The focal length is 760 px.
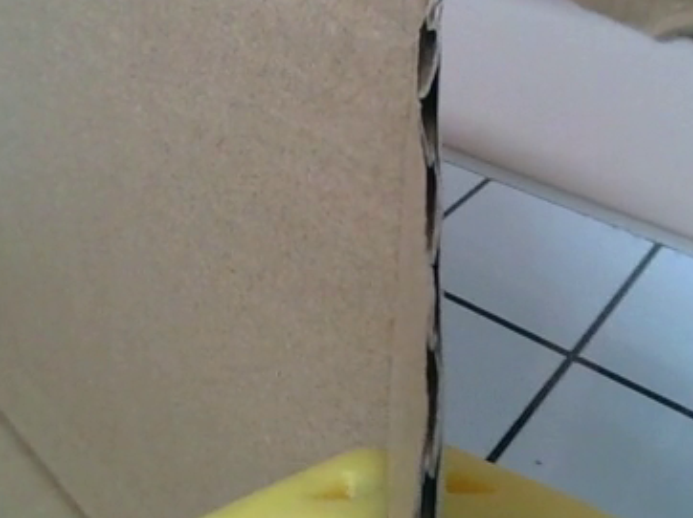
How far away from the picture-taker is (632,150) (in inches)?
15.70

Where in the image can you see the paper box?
(152, 127)

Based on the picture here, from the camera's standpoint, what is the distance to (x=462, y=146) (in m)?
0.454

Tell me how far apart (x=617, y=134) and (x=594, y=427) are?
0.596ft

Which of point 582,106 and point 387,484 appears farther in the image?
point 582,106

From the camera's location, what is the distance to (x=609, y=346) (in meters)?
0.320

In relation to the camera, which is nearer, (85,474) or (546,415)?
(85,474)

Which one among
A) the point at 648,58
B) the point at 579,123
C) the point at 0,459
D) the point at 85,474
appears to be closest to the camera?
the point at 85,474

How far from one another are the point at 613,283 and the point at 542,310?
0.135ft

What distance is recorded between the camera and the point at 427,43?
2.77 inches

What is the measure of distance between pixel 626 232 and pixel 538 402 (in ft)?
0.429

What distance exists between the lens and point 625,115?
394 millimetres

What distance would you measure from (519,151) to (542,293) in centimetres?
12.2

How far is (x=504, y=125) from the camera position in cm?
44.4

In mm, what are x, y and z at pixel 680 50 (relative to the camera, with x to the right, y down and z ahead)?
(165, -103, 358)

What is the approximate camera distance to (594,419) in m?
0.290

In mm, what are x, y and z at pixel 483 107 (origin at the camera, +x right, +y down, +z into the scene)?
(83, -92, 450)

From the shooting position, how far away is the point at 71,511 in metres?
0.260
